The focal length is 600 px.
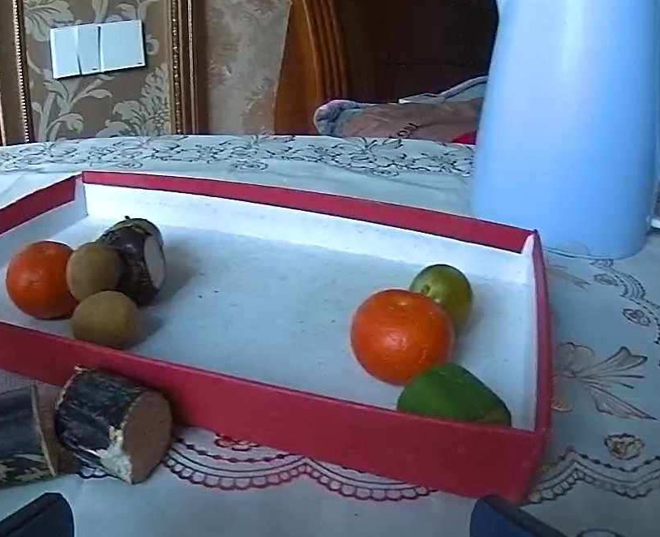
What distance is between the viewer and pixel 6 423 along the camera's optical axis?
17.3cm

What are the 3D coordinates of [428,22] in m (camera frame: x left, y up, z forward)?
(-0.265, 0.649, 1.485)

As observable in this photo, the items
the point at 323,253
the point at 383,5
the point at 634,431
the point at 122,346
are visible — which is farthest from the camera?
the point at 383,5

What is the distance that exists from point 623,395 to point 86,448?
232mm

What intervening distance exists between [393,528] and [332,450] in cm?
3.6

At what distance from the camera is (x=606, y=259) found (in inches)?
16.33

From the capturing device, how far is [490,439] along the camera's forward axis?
0.183 meters

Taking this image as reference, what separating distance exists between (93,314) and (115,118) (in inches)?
34.85

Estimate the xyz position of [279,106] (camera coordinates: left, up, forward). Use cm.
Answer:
(10.7, 36.3, 131.6)

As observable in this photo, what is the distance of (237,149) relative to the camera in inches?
24.56

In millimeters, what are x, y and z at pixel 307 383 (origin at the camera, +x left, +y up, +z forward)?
(9, -48, 252)

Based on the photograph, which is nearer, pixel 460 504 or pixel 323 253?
pixel 460 504

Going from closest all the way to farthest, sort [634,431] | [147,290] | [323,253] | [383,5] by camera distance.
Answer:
1. [634,431]
2. [147,290]
3. [323,253]
4. [383,5]

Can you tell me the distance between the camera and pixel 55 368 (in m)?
0.230

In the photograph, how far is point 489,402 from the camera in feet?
0.653

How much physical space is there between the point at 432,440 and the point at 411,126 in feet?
3.301

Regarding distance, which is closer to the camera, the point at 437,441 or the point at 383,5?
the point at 437,441

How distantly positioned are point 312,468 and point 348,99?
1.180m

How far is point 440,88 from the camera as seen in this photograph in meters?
1.546

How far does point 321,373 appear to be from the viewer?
259 millimetres

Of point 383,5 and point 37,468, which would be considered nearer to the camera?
point 37,468

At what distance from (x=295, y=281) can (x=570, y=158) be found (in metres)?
0.220

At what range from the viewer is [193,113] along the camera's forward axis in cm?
115.6
